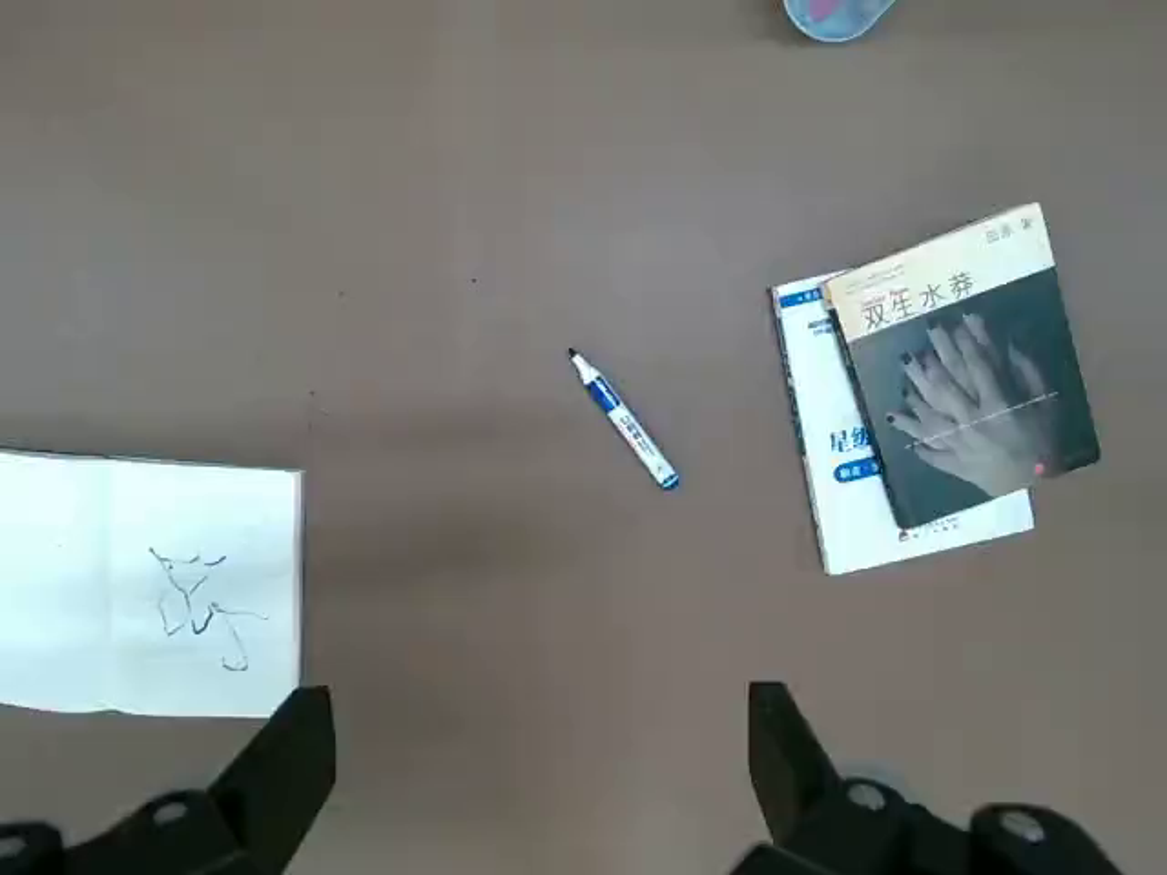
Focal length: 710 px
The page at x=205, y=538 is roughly 14.9 cm across.
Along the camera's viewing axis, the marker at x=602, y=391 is 54.9 cm out.
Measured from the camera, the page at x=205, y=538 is 55.5 cm away.
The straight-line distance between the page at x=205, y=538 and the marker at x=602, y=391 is 33.5 cm.
